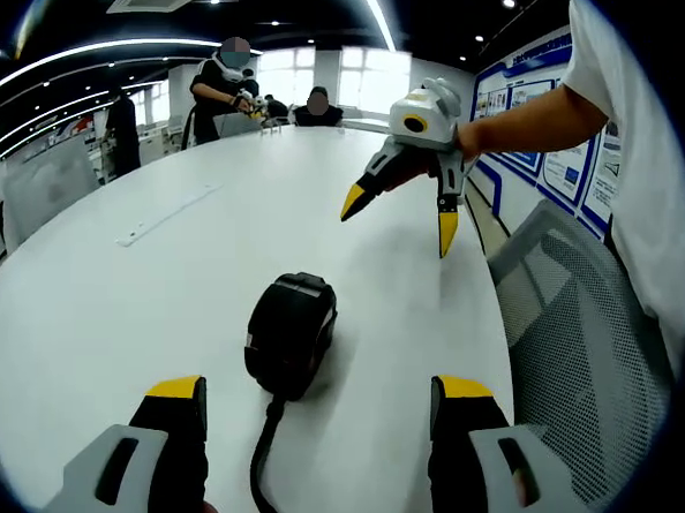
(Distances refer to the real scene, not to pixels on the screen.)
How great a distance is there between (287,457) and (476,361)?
0.659ft

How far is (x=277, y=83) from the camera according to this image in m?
4.814

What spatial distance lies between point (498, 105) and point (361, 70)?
10.647 feet

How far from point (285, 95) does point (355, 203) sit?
629.4cm

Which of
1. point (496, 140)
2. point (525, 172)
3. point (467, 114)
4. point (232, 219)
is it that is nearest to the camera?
point (496, 140)

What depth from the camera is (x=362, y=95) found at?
189.03 inches

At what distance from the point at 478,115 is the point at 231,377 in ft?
18.726

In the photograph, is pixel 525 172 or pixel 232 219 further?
pixel 525 172

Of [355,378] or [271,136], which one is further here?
[271,136]

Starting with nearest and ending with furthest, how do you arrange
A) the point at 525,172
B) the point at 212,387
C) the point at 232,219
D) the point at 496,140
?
the point at 212,387, the point at 496,140, the point at 232,219, the point at 525,172

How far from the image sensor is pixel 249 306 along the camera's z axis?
0.242m

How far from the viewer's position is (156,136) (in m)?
2.224

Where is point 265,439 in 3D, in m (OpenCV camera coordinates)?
(-0.053, 0.131, 0.132)

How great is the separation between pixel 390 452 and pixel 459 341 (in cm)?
14.1

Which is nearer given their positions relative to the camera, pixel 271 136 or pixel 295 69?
pixel 271 136

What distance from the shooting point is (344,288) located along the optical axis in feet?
0.922

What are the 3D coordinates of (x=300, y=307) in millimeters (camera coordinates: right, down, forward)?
(-25, 31, 144)

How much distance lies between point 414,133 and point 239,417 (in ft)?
1.045

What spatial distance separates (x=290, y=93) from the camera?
4.963 meters

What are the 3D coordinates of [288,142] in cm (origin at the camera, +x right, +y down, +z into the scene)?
(-24.7, -54.4, 104.9)

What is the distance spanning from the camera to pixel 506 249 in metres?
0.341

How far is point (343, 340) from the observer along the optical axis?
8.73 inches

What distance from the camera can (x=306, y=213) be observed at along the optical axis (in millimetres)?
431
